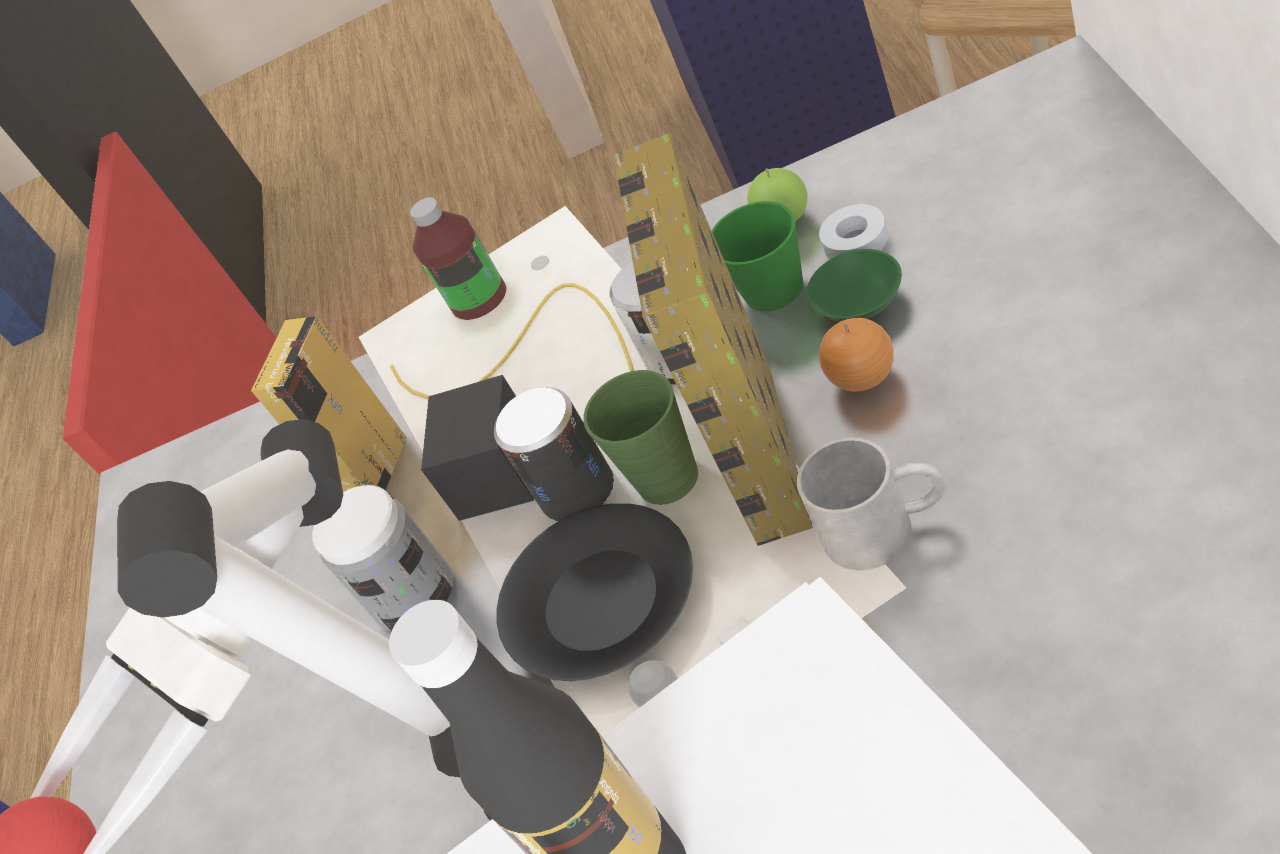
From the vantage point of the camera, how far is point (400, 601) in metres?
1.210

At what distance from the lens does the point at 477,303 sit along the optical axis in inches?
58.71

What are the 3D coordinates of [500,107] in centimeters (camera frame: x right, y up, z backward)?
(-34.1, 78.0, -338.6)

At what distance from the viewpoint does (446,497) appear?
1.287 m

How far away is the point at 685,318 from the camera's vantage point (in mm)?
978

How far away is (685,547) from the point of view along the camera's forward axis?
1.166 m

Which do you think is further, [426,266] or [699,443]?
[426,266]

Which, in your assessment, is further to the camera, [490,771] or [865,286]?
[865,286]

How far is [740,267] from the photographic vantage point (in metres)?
1.294

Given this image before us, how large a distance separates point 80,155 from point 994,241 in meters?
1.857

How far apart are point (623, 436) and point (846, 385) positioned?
0.663ft

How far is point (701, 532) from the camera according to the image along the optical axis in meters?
1.199

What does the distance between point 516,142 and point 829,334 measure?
2.172 meters

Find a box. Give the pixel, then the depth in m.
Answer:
(470, 450), 1.250 m

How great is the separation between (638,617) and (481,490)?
0.706ft

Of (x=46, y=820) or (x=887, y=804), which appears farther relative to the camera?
(x=46, y=820)

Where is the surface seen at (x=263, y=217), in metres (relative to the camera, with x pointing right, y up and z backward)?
(-0.936, 0.521, -3.448)

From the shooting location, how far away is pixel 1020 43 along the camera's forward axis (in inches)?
111.33
